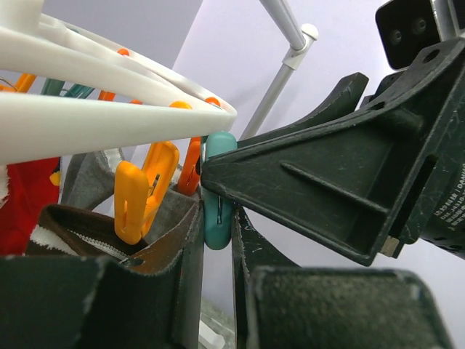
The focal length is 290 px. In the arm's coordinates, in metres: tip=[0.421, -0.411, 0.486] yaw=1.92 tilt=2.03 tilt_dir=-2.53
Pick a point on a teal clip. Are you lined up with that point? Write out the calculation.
Teal clip: at (218, 227)
Spot straight below the gripper: (220, 210)
Gap right in the picture: about -0.001 m
Gap up in the picture: about -0.020 m
Picture right, in the arm's axes = (cos(yaw), sin(yaw)) = (cos(1.92), sin(1.92)) = (-0.342, 0.940)
Picture up, in the arm's axes = (-sin(yaw), cos(yaw)) = (-0.940, -0.342)
Move = gap right * picture right + gap up * picture up = -0.001 * (-0.342, 0.940) + (-0.020) * (-0.940, -0.342) = (0.019, 0.006) m
Target = tip + move = (0.421, -0.411) + (0.019, 0.006) = (0.440, -0.405) m
Distance to move = sqrt(0.019^2 + 0.006^2) = 0.01992 m
Lined up (within 0.02 m)? 0.01992 < 0.02, so yes
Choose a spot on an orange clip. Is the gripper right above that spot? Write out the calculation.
Orange clip: at (142, 193)
Spot straight below the gripper: (220, 210)
Gap right in the picture: about -0.038 m
Gap up in the picture: about -0.019 m, after correcting for the viewing angle (in raw pixels, the point is above the landing spot)
Picture right, in the arm's axes = (cos(yaw), sin(yaw)) = (cos(1.92), sin(1.92)) = (-0.342, 0.940)
Picture up, in the arm's axes = (-sin(yaw), cos(yaw)) = (-0.940, -0.342)
Move = gap right * picture right + gap up * picture up = -0.038 * (-0.342, 0.940) + (-0.019) * (-0.940, -0.342) = (0.031, -0.029) m
Target = tip + move = (0.421, -0.411) + (0.031, -0.029) = (0.452, -0.440) m
Distance to move = sqrt(0.031^2 + (-0.029)^2) = 0.042 m
Lined up (within 0.02 m)? 0.042 >= 0.02, so no
